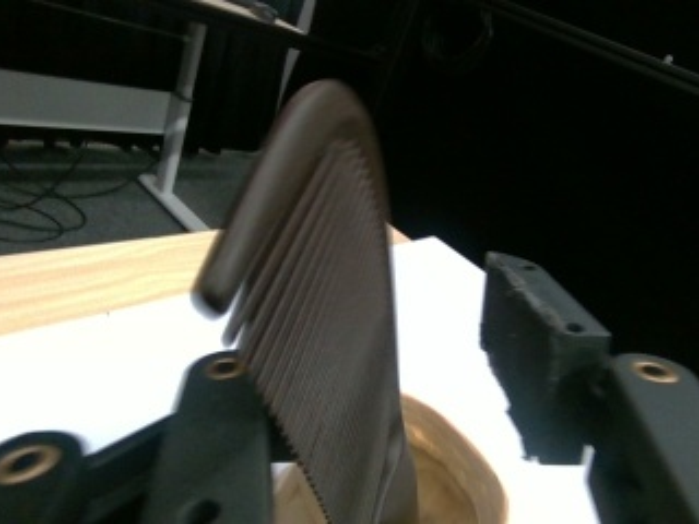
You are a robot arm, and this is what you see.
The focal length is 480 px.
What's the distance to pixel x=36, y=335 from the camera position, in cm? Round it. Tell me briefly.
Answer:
The z-distance from the camera to pixel x=36, y=335 is 26cm.
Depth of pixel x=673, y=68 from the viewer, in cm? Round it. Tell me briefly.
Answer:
Along the camera's viewing axis, pixel x=673, y=68 is 103cm out.
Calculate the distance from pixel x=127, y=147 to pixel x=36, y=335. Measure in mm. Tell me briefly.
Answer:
A straight line from pixel x=127, y=147 to pixel x=36, y=335 would be 1971mm long.
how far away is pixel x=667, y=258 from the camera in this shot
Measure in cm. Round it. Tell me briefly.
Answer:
The camera is separated from pixel x=667, y=258 by 113cm.
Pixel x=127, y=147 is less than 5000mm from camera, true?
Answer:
Yes.
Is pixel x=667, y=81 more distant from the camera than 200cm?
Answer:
No.
